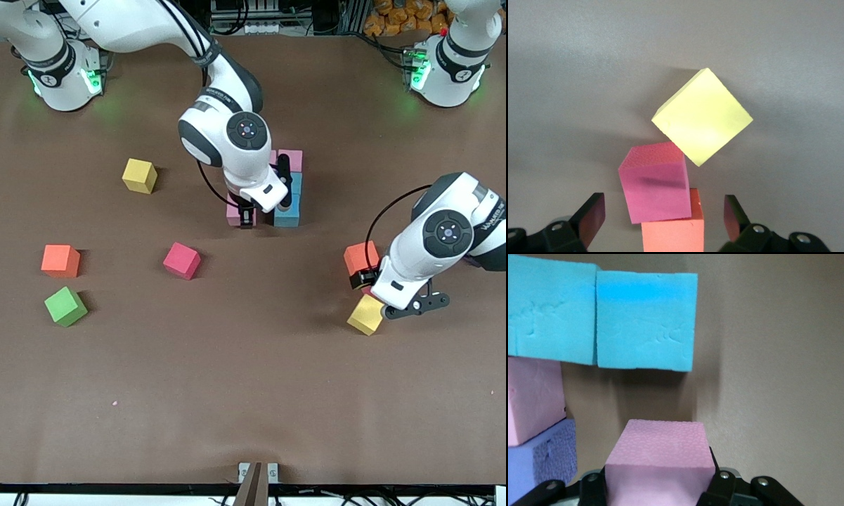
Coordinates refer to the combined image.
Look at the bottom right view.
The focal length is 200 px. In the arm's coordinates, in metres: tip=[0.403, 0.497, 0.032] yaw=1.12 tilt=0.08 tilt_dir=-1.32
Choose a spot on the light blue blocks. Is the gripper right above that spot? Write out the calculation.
Light blue blocks: pixel (644, 319)
Going straight down, the gripper lands at: (663, 454)
Gap right in the image: about -0.007 m
Gap up in the image: about 0.103 m
Image right, in the arm's axes = (cos(yaw), sin(yaw)) = (cos(1.12), sin(1.12)) = (0.436, 0.900)
Image up, in the arm's axes = (-sin(yaw), cos(yaw)) = (-0.900, 0.436)
Move = gap right * image right + gap up * image up = -0.007 * (0.436, 0.900) + 0.103 * (-0.900, 0.436) = (-0.096, 0.039) m
Goal = tip + move = (0.403, 0.497) + (-0.096, 0.039) = (0.307, 0.536) m
Distance to move = sqrt((-0.096)^2 + 0.039^2) = 0.104 m
Lined up (within 0.02 m)? 0.104 >= 0.02, so no
